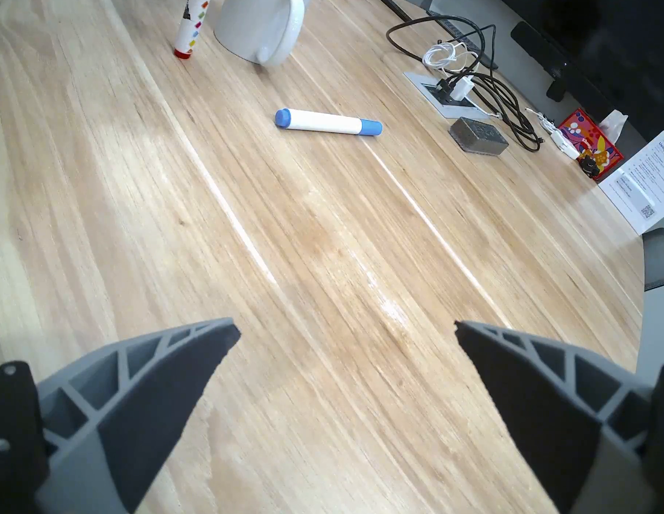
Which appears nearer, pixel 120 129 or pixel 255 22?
pixel 120 129

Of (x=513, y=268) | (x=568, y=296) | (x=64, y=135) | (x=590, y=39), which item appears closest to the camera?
(x=64, y=135)

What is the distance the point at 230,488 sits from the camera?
156 millimetres

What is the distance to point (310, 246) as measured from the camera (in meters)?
0.259

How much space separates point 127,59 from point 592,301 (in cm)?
63.5

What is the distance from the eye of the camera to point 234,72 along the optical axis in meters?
0.333

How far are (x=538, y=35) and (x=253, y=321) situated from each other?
4.581 feet

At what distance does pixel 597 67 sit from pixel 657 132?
290 millimetres

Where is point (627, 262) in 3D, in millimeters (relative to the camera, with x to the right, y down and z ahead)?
(677, 21, 722)

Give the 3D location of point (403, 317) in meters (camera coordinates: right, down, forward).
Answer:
(0.054, 0.046, 0.269)

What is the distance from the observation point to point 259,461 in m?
0.168

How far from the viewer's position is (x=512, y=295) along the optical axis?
1.208 feet

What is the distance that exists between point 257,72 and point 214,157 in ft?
0.502

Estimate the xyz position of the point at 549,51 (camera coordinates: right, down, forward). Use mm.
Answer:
(749, -702, 1057)

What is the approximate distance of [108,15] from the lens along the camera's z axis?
0.283 metres

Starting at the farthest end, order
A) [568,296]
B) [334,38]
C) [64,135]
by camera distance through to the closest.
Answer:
[334,38]
[568,296]
[64,135]

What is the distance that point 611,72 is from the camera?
0.954 meters

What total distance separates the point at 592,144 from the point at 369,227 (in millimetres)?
1156

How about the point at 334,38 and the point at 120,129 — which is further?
the point at 334,38

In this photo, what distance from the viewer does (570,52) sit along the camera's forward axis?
3.326ft

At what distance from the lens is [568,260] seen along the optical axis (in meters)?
0.512

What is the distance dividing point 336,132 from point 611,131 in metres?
1.156

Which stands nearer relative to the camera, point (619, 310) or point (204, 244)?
point (204, 244)
